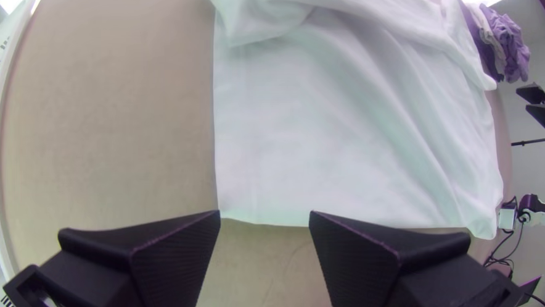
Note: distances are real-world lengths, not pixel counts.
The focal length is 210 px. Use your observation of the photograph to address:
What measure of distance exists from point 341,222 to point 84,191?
0.173m

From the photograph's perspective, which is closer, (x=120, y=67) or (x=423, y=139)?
(x=120, y=67)

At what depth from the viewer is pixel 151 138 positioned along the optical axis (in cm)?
13.2

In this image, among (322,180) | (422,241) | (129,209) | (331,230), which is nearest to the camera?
(422,241)

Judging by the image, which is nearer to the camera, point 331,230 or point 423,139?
point 331,230

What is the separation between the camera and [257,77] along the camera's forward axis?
15.5 centimetres

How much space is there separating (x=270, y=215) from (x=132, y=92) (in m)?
0.138

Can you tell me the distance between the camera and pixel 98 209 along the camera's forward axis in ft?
0.377

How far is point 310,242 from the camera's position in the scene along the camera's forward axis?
0.153 m

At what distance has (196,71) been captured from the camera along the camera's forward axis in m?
0.144

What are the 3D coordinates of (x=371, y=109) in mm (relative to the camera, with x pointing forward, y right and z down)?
(173, 89, -40)

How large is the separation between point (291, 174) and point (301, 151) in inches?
0.73

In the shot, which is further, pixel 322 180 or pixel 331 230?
pixel 322 180

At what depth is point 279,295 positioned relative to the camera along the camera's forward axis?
0.143m

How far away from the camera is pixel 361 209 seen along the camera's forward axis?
0.548 ft

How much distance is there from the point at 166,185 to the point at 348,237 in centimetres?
11.9

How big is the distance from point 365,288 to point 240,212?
0.103m

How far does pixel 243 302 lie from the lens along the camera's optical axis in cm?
13.5

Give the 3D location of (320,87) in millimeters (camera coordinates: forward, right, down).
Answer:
(167, 40, -55)

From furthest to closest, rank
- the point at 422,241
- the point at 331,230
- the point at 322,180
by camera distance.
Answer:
the point at 322,180 → the point at 331,230 → the point at 422,241

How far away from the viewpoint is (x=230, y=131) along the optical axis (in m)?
0.146

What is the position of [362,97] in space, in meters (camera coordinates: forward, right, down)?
(0.171, 0.080, -0.050)

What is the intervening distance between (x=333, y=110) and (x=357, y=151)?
0.131ft
